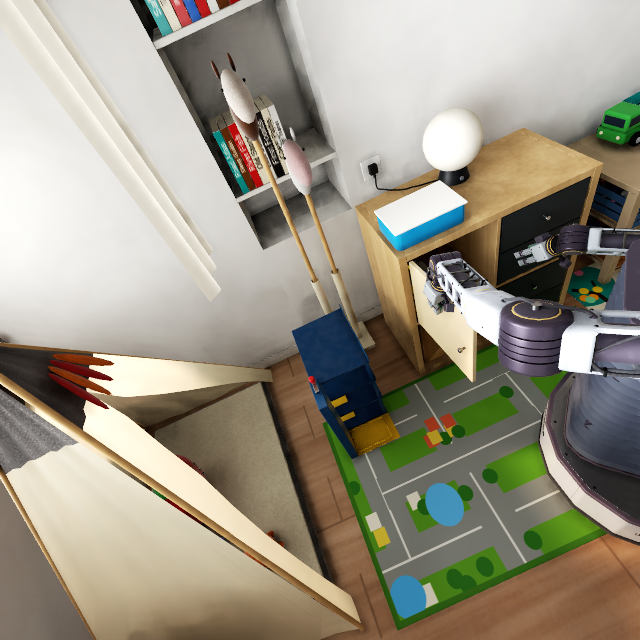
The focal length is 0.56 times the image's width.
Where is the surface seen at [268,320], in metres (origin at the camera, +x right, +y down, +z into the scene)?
(-0.266, 0.003, 1.909)

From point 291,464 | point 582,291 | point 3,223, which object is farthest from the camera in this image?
point 582,291

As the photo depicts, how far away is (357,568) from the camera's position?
1.394m

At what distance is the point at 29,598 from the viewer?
3.878 feet

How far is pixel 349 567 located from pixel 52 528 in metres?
1.001

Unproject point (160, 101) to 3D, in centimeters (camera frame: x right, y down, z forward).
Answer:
(-49.6, -67.9, 115.0)

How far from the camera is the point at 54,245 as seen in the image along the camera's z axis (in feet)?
4.390

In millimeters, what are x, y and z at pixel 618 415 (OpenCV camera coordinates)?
(745, 238, 924)

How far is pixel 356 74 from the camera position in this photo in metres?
1.270

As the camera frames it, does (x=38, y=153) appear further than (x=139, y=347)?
No

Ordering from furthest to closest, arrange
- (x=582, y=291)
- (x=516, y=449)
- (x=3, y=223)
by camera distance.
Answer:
1. (x=582, y=291)
2. (x=516, y=449)
3. (x=3, y=223)

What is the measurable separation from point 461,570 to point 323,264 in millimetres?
1329

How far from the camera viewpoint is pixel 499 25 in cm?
130.6

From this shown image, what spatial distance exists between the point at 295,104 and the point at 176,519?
1.585 meters

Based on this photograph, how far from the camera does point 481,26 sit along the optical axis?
129.0 centimetres

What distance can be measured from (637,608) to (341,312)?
4.420 feet

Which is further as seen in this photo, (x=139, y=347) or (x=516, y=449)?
(x=139, y=347)

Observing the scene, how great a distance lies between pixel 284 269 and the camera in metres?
1.725

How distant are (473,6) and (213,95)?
3.184 feet

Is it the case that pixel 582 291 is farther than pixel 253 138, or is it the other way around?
pixel 582 291

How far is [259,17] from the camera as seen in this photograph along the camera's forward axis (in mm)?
1335

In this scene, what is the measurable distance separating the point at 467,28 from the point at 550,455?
1506 millimetres

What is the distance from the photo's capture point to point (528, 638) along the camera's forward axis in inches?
45.17
